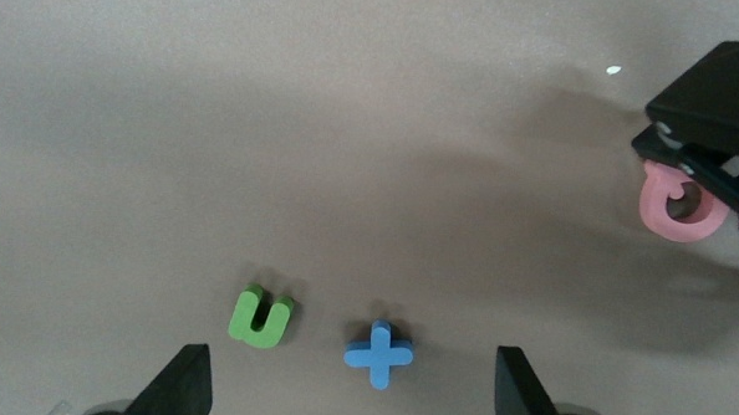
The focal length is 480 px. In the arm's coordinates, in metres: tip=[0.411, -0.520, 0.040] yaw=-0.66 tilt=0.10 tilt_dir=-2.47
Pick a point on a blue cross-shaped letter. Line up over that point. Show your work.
Blue cross-shaped letter: pixel (380, 353)
Where the gripper would land: (362, 311)
Gap right in the picture ≈ 0.008 m
Gap up in the picture ≈ -0.017 m
Picture right, in the arm's axes = (cos(yaw), sin(yaw)) = (cos(-0.66), sin(-0.66)) = (0.790, -0.613)
Picture up, in the arm's axes = (-sin(yaw), cos(yaw)) = (0.613, 0.790)
Move = gap right × picture right + gap up × picture up = 0.008 × (0.790, -0.613) + (-0.017) × (0.613, 0.790) = (-0.004, -0.018) m
Goal = tip + move = (0.411, -0.520) + (-0.004, -0.018) = (0.407, -0.538) m
Length of the move = √((-0.004)² + (-0.018)²) = 0.018 m
Already lined up (within 0.02 m)? 0.018 < 0.02, so yes
